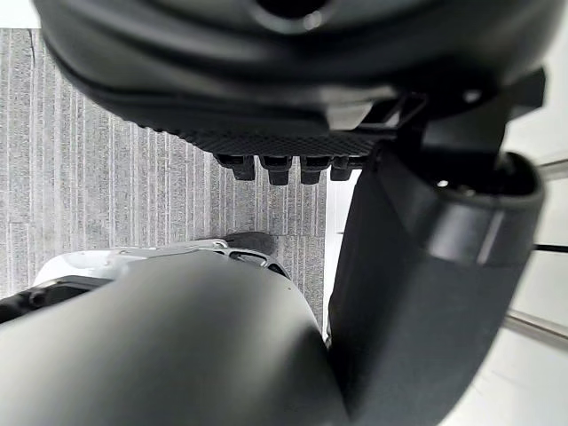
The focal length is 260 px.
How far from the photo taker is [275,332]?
7.2 centimetres

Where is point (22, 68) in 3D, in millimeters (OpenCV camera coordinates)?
(-567, -324, 523)

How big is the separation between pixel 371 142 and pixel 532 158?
0.173m

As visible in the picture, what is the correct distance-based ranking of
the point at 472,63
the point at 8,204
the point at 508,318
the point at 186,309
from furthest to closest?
the point at 8,204, the point at 508,318, the point at 186,309, the point at 472,63

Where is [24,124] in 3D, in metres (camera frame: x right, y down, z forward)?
(-0.561, -0.208, 0.528)

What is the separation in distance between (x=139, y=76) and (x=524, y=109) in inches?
2.58

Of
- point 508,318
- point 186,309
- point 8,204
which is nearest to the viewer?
point 186,309

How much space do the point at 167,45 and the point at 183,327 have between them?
0.196 feet

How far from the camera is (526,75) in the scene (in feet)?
0.137

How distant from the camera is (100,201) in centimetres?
54.9

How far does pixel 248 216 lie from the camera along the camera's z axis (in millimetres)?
587

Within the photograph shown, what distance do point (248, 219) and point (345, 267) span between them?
53.5cm

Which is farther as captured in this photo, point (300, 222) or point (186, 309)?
point (300, 222)

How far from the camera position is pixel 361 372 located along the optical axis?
0.061 meters

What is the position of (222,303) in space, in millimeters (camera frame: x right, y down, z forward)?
(-22, 22, 76)

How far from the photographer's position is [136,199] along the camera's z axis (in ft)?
1.826

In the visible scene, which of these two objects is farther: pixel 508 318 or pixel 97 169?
pixel 97 169

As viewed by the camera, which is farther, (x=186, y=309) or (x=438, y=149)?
(x=186, y=309)

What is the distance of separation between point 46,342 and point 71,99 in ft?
2.281

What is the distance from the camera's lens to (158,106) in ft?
0.175

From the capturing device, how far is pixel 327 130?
0.062 metres

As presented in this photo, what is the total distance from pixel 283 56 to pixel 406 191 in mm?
30

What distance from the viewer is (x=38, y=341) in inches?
2.20
